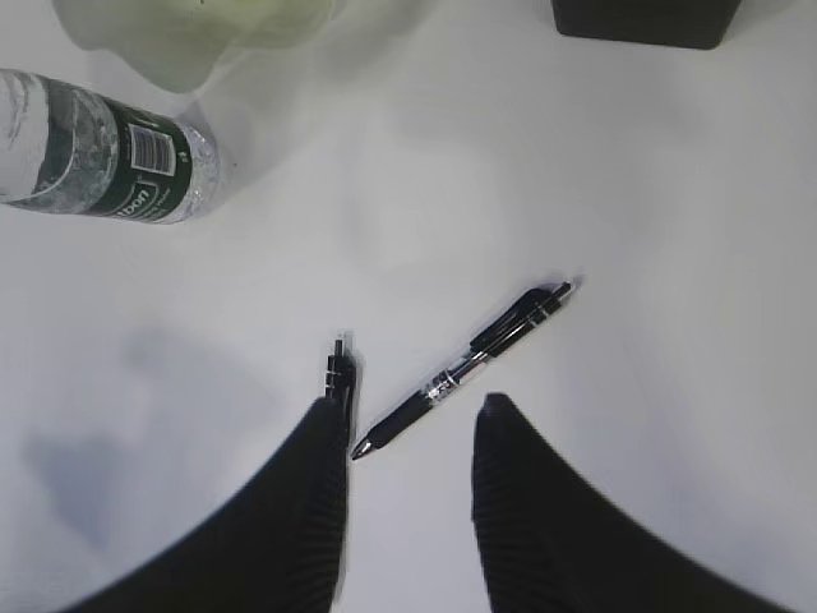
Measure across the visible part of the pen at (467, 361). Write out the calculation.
Real size ≈ 14.3 cm
Opposite edges: (353, 453), (566, 282)
Apparent size = sqrt((566 - 353)^2 + (453 - 282)^2) = 273 px
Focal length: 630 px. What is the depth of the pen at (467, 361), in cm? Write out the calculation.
Distance from the camera = focal length * real size / apparent size = 630 * 14.3 / 273 = 33.0 cm
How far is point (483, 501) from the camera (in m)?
0.11
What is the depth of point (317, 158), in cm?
34.6
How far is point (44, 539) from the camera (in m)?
0.42
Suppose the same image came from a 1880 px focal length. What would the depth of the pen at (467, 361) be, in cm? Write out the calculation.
Distance from the camera = focal length * real size / apparent size = 1880 * 14.3 / 273 = 98.5 cm
